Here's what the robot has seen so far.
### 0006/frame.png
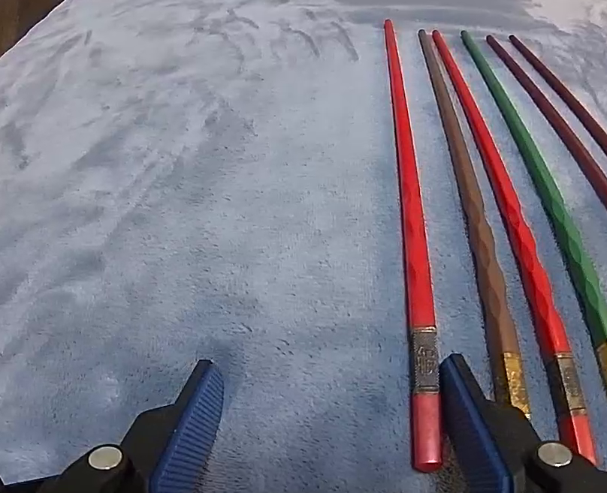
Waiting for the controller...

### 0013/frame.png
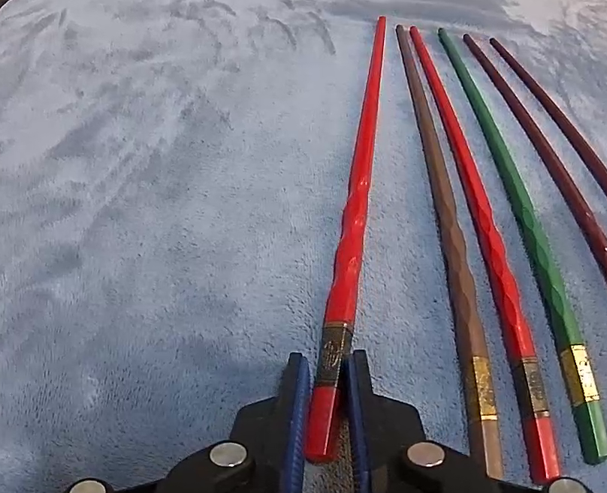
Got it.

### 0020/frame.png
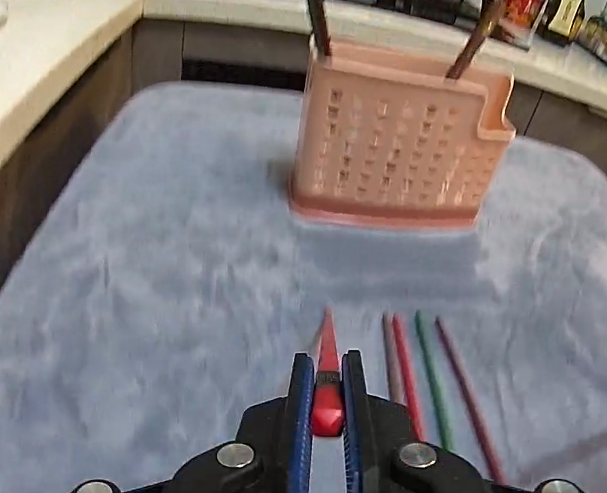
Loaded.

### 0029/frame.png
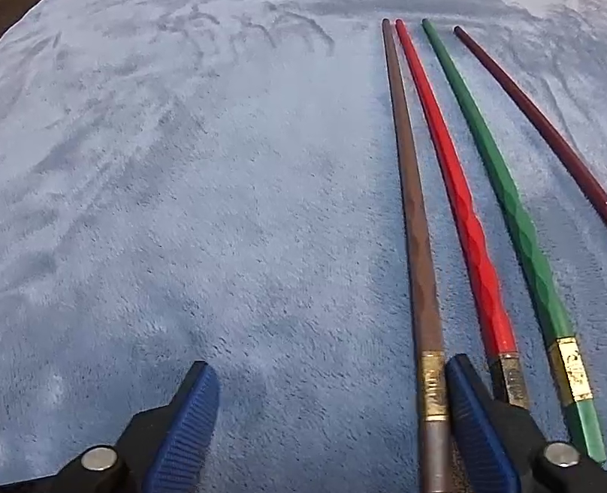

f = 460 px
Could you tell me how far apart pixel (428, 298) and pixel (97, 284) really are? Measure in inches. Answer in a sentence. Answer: I'd say 4.1 in.
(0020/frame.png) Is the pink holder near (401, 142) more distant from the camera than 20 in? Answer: no
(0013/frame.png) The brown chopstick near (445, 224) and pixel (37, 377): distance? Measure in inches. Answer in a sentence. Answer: I'd say 5.7 in.
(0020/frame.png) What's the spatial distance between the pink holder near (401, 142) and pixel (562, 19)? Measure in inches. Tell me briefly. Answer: Close to 39.4 in.
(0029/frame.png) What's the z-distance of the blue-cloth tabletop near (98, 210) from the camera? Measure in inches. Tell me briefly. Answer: Depth: 6.3 in.
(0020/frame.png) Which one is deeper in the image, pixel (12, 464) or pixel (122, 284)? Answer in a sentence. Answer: That's pixel (122, 284).
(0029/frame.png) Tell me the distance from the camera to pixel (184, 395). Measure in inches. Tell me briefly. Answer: Looks like 3.9 in.
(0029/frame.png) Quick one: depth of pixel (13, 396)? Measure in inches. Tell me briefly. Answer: Somewhere near 4.6 in.
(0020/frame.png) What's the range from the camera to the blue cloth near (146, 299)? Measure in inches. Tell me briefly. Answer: Estimated at 12.4 in.
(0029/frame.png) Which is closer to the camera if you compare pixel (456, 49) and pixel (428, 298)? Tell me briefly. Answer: Closer: pixel (428, 298)
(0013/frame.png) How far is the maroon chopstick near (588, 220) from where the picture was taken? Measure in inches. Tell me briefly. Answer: Looks like 6.5 in.
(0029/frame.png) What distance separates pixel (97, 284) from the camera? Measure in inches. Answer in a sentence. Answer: It's roughly 5.6 in from the lens.
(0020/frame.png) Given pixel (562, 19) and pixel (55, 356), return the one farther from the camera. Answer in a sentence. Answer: I think pixel (562, 19).
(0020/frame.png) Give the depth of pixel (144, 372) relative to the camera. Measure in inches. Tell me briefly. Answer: Estimated at 10.8 in.
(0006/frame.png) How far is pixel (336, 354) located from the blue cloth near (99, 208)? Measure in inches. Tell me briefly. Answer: 4.1 in
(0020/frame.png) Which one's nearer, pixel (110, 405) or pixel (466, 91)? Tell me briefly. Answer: Should be pixel (110, 405).
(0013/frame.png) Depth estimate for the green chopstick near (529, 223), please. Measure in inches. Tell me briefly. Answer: 6.4 in, roughly.
